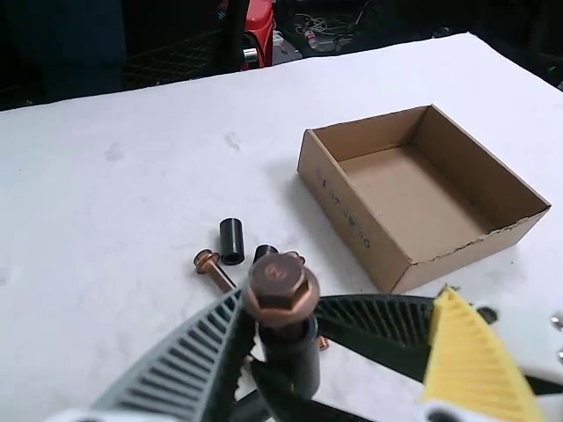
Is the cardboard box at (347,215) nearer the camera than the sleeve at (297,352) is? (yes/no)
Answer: no
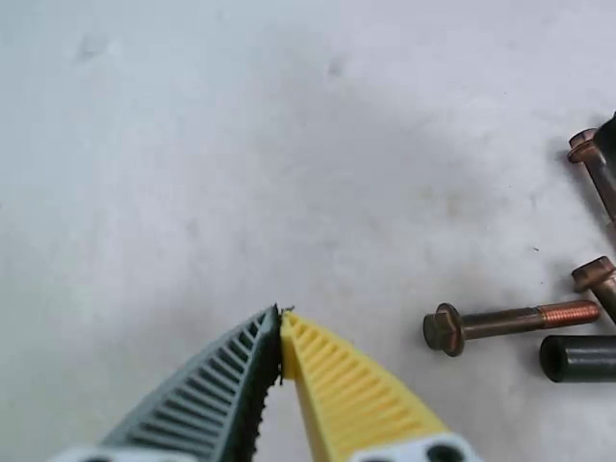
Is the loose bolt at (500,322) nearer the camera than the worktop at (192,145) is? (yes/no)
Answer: yes
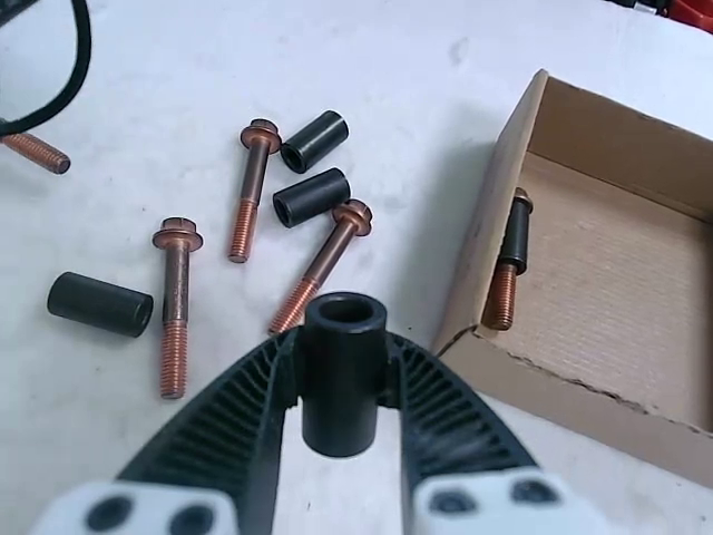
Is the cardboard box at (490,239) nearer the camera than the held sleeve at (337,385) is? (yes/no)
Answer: no
